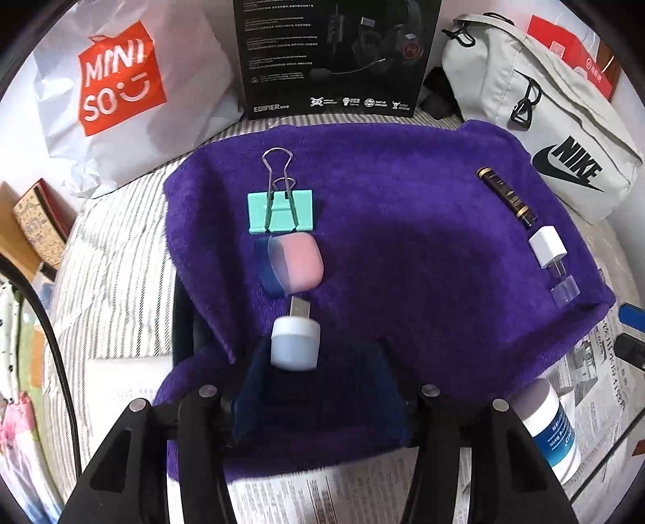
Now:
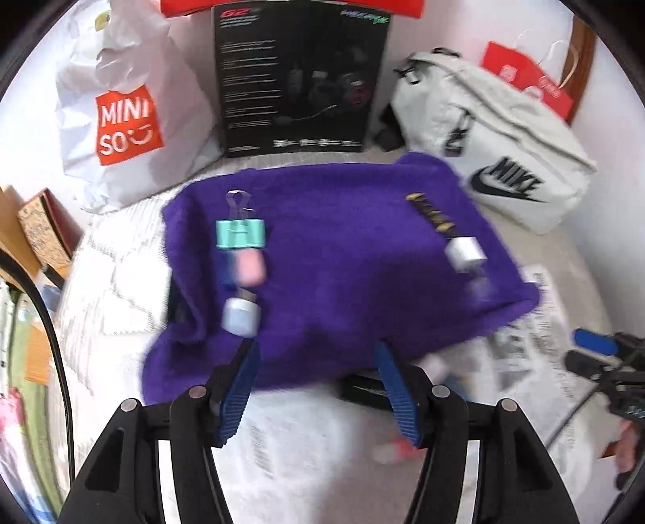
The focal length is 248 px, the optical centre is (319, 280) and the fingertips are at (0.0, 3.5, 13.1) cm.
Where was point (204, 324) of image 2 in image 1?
[230, 348]
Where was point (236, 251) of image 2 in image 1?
[278, 238]
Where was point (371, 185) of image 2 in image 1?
[438, 154]
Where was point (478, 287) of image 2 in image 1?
[566, 289]
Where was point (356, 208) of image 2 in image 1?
[422, 182]
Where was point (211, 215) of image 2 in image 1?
[233, 187]
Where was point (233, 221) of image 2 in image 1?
[270, 193]
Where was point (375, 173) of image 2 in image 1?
[440, 140]
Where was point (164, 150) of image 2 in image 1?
[167, 108]
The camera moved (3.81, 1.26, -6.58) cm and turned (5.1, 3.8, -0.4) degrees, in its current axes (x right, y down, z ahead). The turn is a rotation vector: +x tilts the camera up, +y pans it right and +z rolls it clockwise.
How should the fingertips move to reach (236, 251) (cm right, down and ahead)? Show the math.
Match in image 1: (278, 238)
Lens distortion: too large to triangulate
Depth ≈ 20.4 cm
Right of the camera ≈ -7.1 cm
Down from the camera ≈ -2.4 cm
Offset = (right, down, depth) - fingertips = (-7.1, -2.4, 20.4) - (0.0, 3.5, 13.1) = (-7.1, -5.9, 7.3) cm
Between the fingers? no
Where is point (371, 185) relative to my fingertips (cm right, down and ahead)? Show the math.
Match in image 1: (438, 154)
Lens distortion: too large to triangulate
Depth ≈ 27.6 cm
Right of the camera ≈ 6.2 cm
Down from the camera ≈ -11.3 cm
Offset = (right, down, depth) - fingertips = (6.2, -11.3, 27.6) - (0.0, 3.5, 13.1) = (6.2, -14.8, 14.5) cm
Between the fingers? no
